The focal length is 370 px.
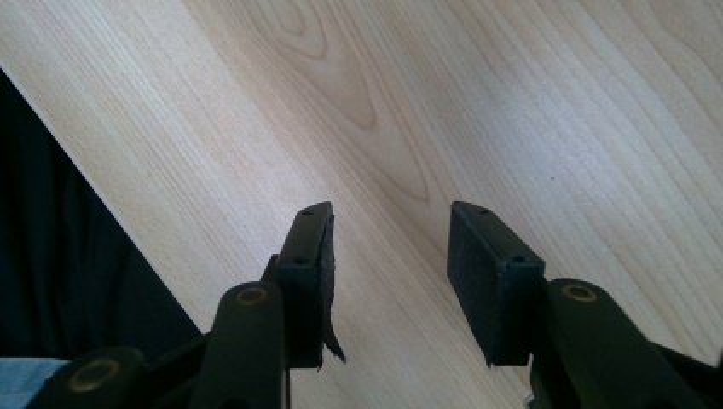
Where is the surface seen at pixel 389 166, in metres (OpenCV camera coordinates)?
(0.012, -0.017, 0.162)

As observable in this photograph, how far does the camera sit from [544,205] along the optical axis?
0.529ft

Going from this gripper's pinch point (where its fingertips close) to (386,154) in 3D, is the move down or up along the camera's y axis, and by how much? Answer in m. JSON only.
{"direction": "up", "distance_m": 0.028}

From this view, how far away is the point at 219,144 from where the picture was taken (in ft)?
0.535

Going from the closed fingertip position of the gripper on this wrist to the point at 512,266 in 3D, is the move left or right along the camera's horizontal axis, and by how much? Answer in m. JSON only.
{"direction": "right", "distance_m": 0.020}

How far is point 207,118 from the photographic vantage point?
162 millimetres

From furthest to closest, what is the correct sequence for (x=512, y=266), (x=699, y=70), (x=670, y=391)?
(x=699, y=70) > (x=512, y=266) > (x=670, y=391)

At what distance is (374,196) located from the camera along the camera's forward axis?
16.3 centimetres

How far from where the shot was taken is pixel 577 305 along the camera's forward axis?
0.214ft

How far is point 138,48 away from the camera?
0.526ft

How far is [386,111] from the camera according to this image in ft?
0.524

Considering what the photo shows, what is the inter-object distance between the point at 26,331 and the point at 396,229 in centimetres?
22.6

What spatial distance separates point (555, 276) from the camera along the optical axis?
0.164 meters

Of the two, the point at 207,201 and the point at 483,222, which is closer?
the point at 483,222

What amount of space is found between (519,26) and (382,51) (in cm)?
5.8

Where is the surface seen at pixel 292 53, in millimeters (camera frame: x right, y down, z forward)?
(-29, -65, 159)

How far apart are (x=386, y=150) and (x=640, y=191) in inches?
4.40

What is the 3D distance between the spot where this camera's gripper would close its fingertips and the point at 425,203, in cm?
5.4

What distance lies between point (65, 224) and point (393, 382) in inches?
7.91

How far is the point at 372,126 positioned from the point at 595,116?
9.6 cm

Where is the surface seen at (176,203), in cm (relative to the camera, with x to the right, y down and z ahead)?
(-8.3, 0.0, 16.6)

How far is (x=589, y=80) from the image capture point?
0.156m

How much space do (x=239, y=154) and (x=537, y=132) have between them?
130 mm

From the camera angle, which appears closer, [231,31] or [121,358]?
[121,358]

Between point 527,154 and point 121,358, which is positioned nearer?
point 121,358

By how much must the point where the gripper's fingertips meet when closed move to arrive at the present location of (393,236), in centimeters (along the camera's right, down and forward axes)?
(0.5, 0.8, 5.2)

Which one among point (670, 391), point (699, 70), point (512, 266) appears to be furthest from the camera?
point (699, 70)
